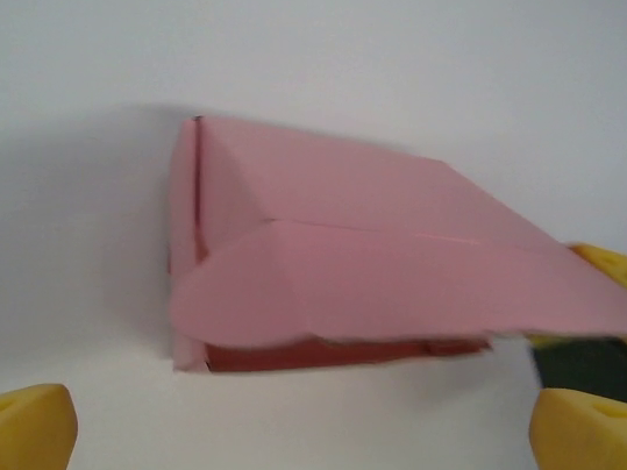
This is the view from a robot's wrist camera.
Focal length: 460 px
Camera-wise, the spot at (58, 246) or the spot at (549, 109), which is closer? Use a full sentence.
Of the spot at (58, 246) and the spot at (549, 109), the shallower in depth is the spot at (58, 246).
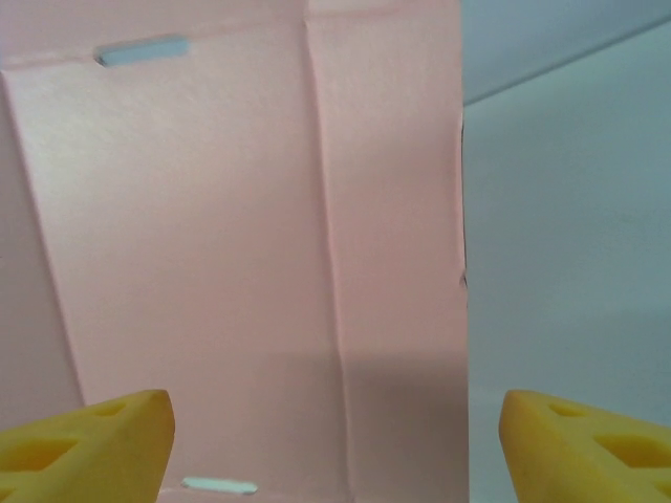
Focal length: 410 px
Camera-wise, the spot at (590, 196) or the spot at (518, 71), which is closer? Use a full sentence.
Of the spot at (590, 196) and the spot at (518, 71), the shallower in depth is the spot at (590, 196).
